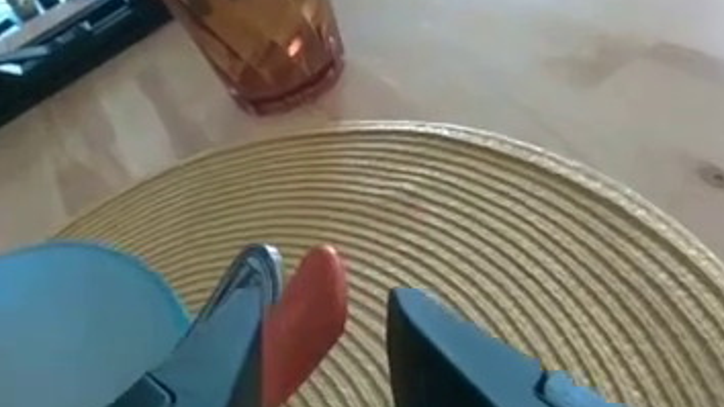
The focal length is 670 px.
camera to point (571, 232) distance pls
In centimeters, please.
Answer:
22.9 centimeters.
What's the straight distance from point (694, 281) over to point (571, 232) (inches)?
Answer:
1.5 inches.
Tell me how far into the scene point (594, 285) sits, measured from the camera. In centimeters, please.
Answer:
21.4 centimeters.
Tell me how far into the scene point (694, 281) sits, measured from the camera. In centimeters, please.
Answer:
20.3 centimeters.
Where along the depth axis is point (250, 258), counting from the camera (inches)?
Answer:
5.5 inches.
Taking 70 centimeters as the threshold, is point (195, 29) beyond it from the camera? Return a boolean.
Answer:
False
